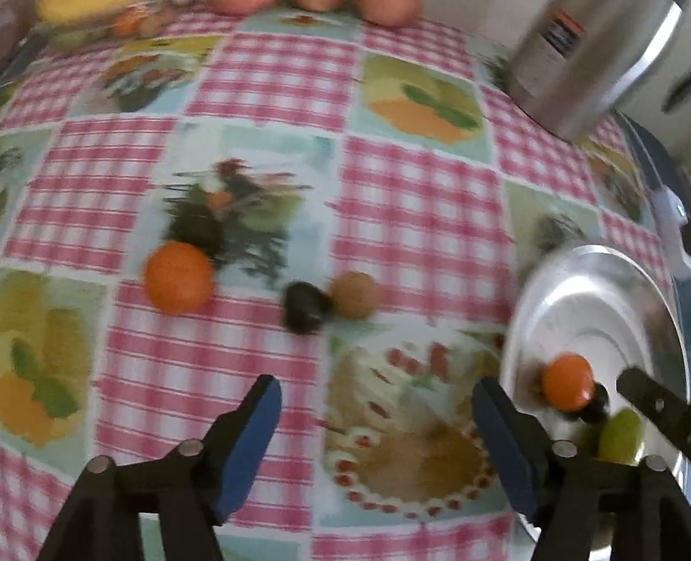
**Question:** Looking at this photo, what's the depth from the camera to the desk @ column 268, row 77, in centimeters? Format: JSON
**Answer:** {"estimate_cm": 23.0}

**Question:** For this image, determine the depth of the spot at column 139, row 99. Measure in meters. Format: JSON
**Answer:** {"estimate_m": 0.206}

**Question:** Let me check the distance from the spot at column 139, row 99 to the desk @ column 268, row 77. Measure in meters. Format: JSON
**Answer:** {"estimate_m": 0.106}

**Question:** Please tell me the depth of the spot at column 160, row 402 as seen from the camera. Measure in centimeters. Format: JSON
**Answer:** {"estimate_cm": 14.9}

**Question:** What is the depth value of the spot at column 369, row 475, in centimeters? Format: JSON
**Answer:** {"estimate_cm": 15.5}

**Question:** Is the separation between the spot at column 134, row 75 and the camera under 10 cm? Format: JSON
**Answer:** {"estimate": false}

